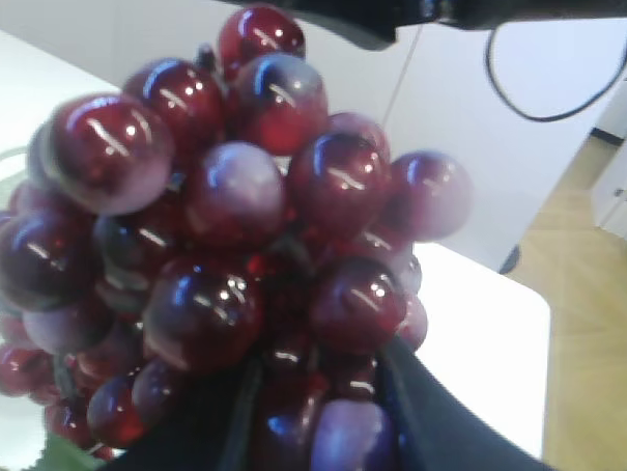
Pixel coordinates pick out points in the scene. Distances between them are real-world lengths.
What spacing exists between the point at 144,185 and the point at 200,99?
2.1 centimetres

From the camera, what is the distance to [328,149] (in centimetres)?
9.1

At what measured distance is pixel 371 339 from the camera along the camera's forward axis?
91 millimetres

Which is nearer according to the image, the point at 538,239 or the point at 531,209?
the point at 531,209

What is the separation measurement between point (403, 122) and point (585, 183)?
2312 mm

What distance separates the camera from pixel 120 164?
8.0cm

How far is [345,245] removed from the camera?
0.329ft

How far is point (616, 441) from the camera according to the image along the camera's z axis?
1515mm

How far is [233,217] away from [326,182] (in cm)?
1.7

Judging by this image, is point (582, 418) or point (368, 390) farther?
point (582, 418)

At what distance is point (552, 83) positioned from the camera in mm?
985

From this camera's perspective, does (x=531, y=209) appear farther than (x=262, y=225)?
Yes

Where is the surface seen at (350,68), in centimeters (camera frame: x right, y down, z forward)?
(7.9, -35.3, 107.5)

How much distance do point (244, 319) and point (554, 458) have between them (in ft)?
5.210

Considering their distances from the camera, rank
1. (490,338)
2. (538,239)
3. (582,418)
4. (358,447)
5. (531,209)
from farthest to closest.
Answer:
(538,239) > (582,418) > (531,209) > (490,338) > (358,447)

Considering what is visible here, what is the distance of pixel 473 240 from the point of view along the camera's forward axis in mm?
1238

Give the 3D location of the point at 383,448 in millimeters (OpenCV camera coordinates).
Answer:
(11, 33, 81)

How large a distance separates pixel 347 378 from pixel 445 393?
1.7 cm

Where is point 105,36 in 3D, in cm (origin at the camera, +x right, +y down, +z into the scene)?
(-52.1, -49.6, 127.0)

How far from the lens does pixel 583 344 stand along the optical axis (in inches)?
71.64

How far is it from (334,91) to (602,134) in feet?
9.712

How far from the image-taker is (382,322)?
0.090 meters

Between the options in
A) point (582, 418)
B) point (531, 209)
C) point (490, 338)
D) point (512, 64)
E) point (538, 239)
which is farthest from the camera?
point (538, 239)
